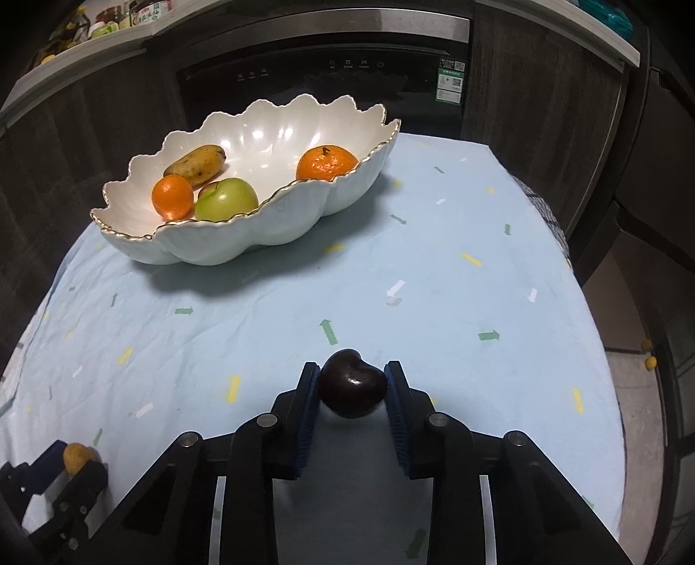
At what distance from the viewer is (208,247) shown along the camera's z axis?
0.418 ft

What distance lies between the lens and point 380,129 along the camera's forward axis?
202mm

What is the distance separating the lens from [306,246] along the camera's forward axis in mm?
188

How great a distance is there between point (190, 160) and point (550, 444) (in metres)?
0.377

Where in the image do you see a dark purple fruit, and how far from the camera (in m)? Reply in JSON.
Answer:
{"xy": [353, 389], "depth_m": 0.105}

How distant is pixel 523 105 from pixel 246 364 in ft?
1.779

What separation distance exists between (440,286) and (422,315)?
2.6 centimetres

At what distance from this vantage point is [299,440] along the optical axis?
0.074 m

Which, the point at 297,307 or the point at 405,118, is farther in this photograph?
the point at 405,118

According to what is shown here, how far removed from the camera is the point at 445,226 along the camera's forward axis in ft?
0.646

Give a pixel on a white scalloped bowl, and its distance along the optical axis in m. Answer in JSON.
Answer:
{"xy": [278, 235], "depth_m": 0.145}

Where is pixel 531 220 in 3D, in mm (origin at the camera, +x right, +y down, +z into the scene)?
(164, -71, 198)

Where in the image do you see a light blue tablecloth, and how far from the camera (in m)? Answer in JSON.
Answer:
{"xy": [435, 270], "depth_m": 0.169}

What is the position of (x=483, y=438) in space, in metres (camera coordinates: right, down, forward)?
(0.042, 0.044, 0.070)

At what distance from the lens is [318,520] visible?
0.279 feet

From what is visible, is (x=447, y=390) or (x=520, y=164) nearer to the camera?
(x=447, y=390)

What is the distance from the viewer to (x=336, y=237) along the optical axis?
7.56 inches

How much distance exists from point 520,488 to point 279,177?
0.285 m

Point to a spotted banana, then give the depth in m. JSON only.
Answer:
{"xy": [198, 164], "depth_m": 0.227}

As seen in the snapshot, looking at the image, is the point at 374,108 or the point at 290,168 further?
the point at 290,168

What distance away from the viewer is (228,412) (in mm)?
116

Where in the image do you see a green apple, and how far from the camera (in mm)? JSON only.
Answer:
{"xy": [226, 199], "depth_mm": 153}
